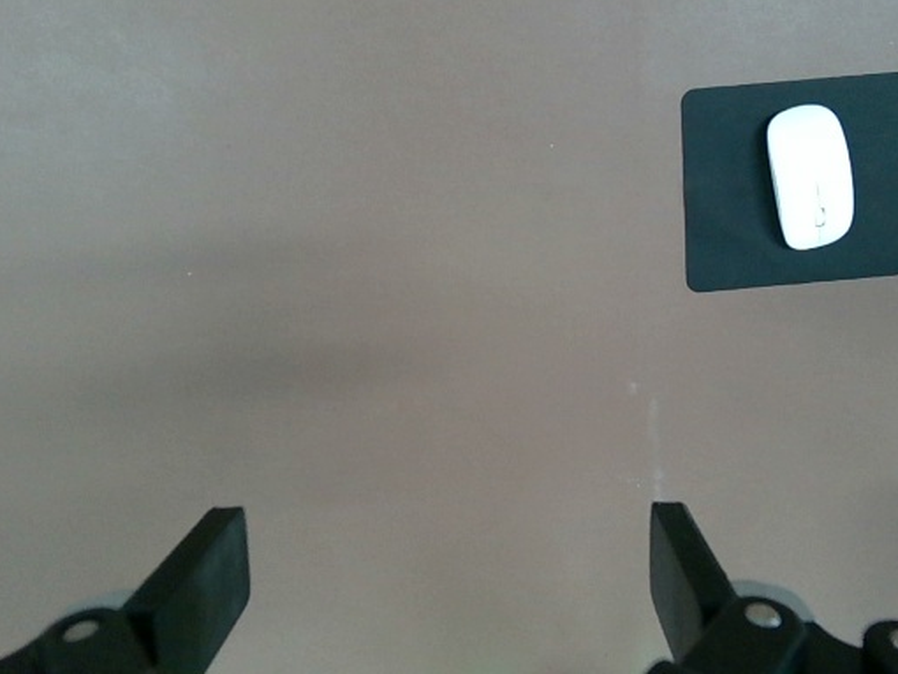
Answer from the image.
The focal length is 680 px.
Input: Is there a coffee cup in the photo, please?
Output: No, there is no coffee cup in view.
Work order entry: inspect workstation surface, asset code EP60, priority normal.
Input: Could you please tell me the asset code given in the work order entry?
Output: The asset code is EP60.
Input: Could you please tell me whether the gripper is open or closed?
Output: The gripper is open.
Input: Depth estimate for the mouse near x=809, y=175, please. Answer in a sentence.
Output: The mouse near x=809, y=175 sits about 51.8 centimetres away.
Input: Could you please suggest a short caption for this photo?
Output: White mouse on a dark pad
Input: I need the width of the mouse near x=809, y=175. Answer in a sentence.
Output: I'd say 6.2 centimetres.
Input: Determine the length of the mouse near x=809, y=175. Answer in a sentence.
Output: I make the mouse near x=809, y=175 about 10.8 centimetres.
